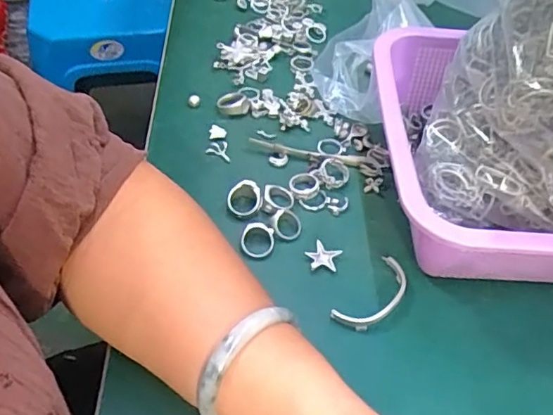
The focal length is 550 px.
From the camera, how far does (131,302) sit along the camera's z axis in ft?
0.942

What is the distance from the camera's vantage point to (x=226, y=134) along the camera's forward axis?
45.9cm

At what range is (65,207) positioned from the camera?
0.269 m

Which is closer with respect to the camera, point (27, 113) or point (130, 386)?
point (27, 113)

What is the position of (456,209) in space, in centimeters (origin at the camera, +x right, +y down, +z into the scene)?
(11.7, 0.2, 35.7)

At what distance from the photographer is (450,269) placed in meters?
0.359

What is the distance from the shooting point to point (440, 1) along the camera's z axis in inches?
22.87

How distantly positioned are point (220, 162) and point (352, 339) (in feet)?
0.580

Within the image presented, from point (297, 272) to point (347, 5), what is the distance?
0.373 metres

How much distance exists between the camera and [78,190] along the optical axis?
276 mm

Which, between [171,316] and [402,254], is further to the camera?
[402,254]

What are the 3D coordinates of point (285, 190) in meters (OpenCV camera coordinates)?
(0.007, -0.013, 0.418)

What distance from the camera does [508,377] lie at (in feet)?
1.111

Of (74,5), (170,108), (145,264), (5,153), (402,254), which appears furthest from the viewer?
(74,5)

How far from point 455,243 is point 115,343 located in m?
0.197

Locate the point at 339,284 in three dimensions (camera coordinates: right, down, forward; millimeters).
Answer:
(43, 53, 377)

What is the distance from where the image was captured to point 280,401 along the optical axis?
0.248 m

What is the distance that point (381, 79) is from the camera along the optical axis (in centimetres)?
39.7

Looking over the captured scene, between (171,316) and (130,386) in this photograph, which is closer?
(171,316)

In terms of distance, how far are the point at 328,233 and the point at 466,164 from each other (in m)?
0.108

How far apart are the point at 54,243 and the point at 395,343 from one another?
21.1 centimetres

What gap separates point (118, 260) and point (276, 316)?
87 millimetres

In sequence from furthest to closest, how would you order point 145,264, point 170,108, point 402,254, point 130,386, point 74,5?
point 74,5, point 170,108, point 402,254, point 130,386, point 145,264
